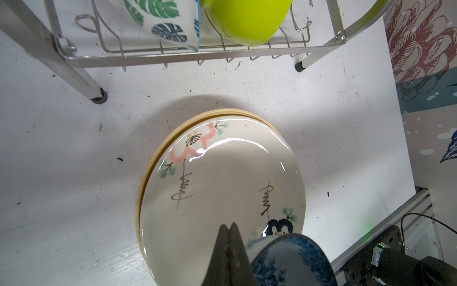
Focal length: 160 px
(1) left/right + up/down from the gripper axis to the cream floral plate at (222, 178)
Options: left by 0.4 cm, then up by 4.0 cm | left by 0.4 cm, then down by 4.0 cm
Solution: left by 0.4 cm, then down by 4.0 cm
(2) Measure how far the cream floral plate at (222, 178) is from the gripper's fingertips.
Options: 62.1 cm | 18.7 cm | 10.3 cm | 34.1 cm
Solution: 10.3 cm
